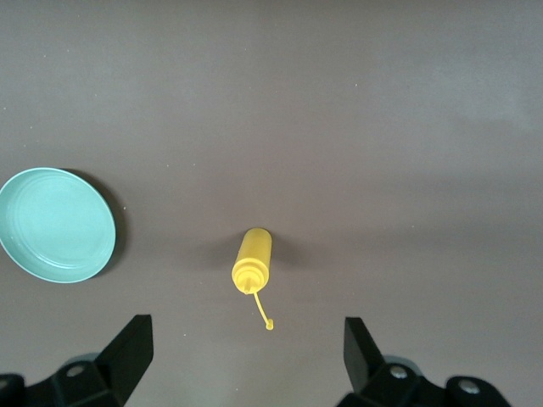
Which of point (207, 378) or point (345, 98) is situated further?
point (207, 378)

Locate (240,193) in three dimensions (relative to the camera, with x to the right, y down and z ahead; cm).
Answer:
(-5.4, -1.8, 53.6)

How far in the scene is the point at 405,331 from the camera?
0.59 metres

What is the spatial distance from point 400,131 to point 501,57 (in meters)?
0.17

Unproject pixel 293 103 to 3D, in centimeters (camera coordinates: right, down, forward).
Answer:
(3.1, -15.5, 49.9)

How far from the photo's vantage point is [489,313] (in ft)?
1.89

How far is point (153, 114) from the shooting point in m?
0.51

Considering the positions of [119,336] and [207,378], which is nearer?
[119,336]

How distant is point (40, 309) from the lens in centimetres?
60.2

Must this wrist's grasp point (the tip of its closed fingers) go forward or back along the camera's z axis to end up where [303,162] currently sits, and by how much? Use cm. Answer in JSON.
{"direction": "forward", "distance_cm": 35.6}

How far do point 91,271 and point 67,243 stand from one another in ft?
0.21

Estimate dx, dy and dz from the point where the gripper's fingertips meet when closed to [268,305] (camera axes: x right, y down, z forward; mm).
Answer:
(2, 120, 421)

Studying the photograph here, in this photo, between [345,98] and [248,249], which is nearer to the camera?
[248,249]

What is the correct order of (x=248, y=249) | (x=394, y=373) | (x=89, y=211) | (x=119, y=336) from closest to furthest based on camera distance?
(x=394, y=373) → (x=119, y=336) → (x=248, y=249) → (x=89, y=211)

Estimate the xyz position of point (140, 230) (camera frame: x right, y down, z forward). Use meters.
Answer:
(-0.227, 0.043, 0.557)

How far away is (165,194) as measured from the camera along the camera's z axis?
0.54m

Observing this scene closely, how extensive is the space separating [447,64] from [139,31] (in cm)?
45.7

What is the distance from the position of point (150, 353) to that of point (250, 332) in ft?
1.57

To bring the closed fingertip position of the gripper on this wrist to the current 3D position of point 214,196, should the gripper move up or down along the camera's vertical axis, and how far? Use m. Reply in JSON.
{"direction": "up", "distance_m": 0.074}

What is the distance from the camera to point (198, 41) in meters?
0.48

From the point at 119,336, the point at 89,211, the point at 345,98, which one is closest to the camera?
the point at 119,336

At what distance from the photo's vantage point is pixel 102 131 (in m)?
0.52

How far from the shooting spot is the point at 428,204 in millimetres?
531

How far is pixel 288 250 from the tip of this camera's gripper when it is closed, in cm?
39.6

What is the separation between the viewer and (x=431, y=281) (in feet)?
1.85

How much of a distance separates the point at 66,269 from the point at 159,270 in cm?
16.1

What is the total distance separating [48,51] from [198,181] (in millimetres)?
295
